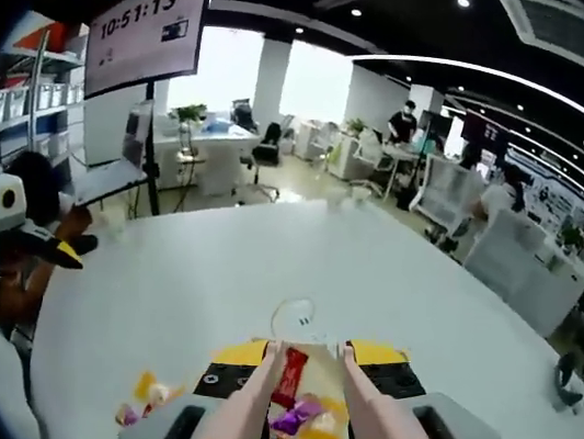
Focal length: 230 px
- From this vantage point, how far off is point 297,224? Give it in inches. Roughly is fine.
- 25in
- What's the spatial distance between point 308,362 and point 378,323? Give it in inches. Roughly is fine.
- 7in
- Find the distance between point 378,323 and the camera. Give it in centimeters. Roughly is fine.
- 41cm
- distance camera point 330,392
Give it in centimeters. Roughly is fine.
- 26cm
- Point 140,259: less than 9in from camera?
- No
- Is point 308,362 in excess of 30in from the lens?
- No
